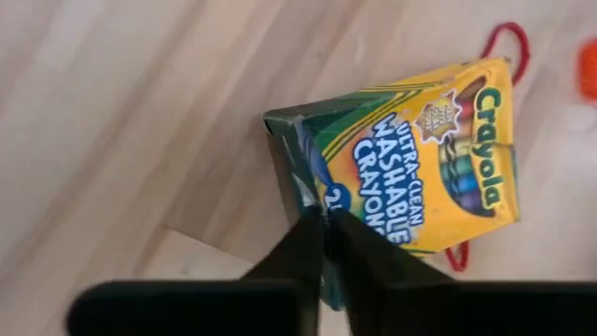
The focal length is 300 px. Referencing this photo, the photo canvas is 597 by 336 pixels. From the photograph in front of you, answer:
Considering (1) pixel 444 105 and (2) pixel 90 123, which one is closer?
(2) pixel 90 123

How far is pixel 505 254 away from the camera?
0.173 m

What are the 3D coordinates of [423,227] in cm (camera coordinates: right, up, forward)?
(4.8, -2.2, 11.9)

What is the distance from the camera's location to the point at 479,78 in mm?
116

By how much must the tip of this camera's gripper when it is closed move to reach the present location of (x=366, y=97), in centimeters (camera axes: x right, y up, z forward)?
(1.4, 4.6, 0.3)

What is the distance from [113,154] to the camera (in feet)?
0.317

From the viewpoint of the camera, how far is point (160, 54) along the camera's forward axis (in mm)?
99

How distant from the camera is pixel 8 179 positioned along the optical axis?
0.087 meters

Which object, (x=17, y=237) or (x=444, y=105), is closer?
(x=17, y=237)

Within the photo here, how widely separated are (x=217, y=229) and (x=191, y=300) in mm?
79

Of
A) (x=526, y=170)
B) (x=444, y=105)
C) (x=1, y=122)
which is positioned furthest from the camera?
(x=526, y=170)

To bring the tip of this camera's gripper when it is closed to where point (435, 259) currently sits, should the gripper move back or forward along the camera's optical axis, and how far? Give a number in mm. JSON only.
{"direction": "forward", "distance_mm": 42}

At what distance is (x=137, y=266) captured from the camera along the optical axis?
0.102m

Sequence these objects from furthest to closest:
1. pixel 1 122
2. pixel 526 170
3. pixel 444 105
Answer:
pixel 526 170, pixel 444 105, pixel 1 122

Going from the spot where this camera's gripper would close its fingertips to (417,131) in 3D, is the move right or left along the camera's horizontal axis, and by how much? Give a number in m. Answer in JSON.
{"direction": "right", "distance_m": 0.033}

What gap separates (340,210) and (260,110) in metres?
0.047

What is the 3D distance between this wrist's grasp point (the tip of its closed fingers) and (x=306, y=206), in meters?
0.010

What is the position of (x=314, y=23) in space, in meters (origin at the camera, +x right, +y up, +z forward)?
(0.005, 0.057, 0.117)

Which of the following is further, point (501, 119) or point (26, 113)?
point (501, 119)

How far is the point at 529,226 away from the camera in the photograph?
7.01 inches

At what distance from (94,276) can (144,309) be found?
8.2 cm

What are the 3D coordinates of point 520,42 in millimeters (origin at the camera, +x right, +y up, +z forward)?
(118, 69, 161)

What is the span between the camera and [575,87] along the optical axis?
7.16 inches

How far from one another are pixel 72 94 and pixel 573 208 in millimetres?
270

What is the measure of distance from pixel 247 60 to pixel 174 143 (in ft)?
0.129

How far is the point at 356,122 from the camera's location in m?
0.103

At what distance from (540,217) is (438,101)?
128 millimetres
